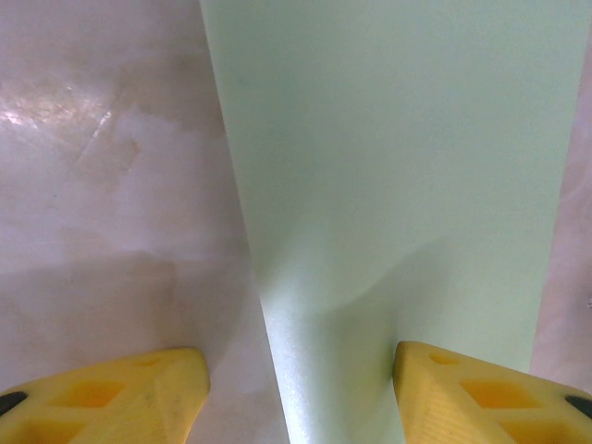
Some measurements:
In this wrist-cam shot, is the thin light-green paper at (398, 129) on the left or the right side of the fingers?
right

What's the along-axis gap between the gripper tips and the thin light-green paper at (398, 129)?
around 0.5 in

